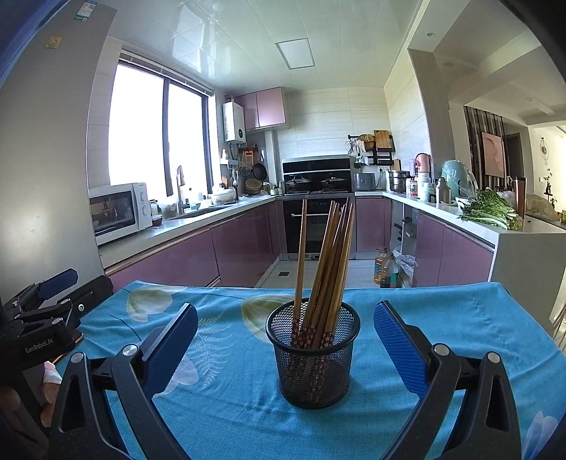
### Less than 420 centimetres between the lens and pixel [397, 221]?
Yes

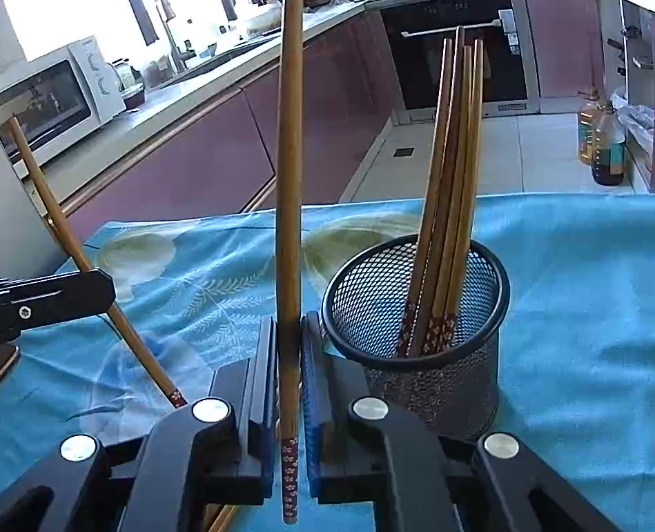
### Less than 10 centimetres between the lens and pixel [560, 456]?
No

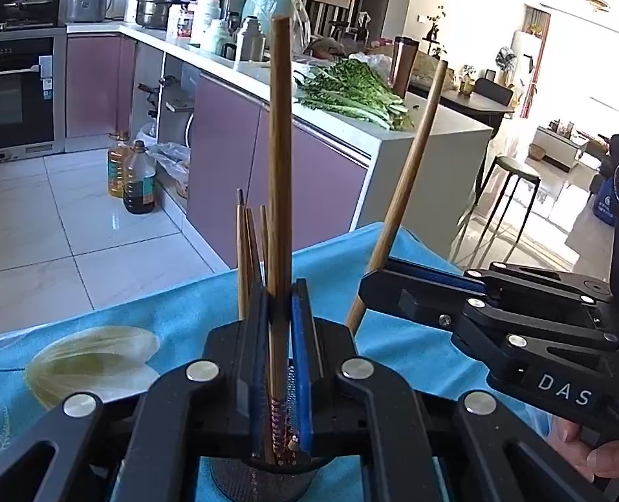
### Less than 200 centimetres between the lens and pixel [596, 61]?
No

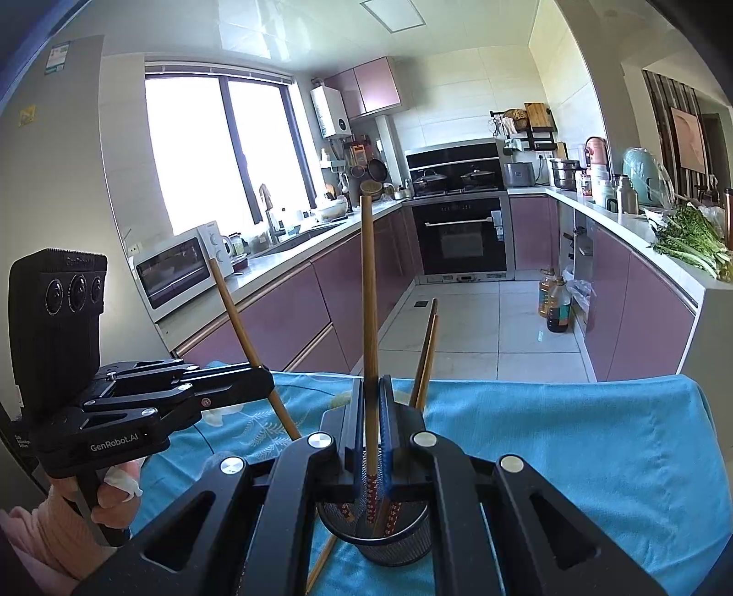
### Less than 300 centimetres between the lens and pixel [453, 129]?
Yes

